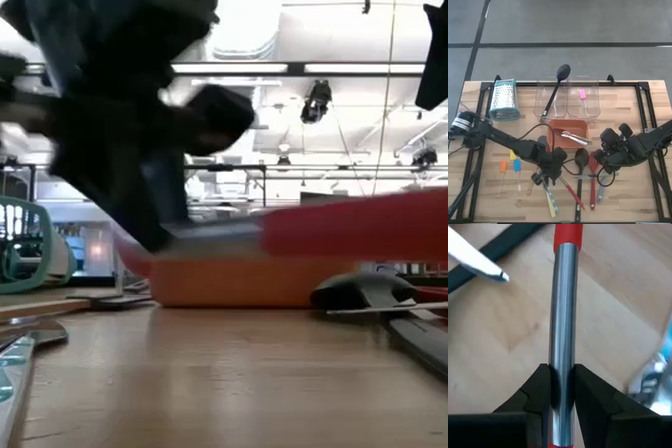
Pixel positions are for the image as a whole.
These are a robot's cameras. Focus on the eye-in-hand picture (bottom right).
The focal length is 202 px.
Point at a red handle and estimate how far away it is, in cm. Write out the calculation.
Position in the image: (567, 236)
Edges: (554, 238), (582, 238)
Size in pixels = 582 − 554 = 28 px
Physical size ≈ 1.5 cm
Distance = focal length × physical size ÷ size in pixels = 202 × 1.5 ÷ 28 = 10.8 cm
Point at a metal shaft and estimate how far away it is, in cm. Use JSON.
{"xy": [562, 317], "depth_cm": 9.9}
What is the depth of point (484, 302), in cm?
17.5
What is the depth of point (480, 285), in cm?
17.8
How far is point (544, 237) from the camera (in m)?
0.174
